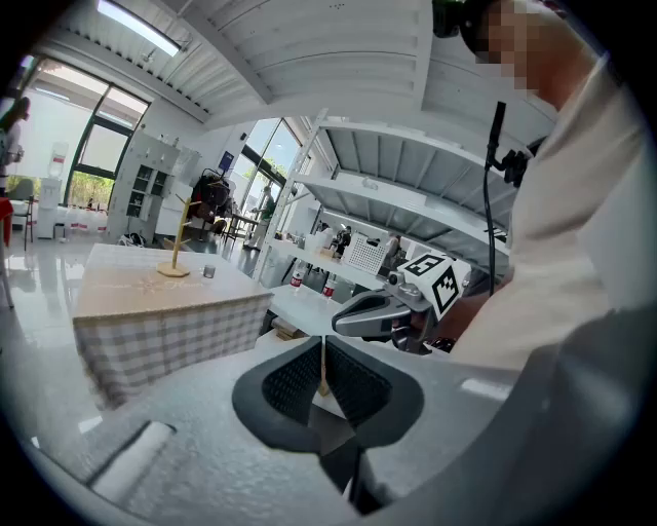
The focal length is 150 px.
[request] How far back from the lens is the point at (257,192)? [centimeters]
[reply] 462.9
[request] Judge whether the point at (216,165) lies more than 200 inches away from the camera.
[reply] no
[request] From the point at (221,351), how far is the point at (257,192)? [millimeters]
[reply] 5164
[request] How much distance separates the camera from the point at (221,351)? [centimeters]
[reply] 58.6
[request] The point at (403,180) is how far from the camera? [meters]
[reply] 1.160
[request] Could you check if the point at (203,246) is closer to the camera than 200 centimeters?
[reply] no
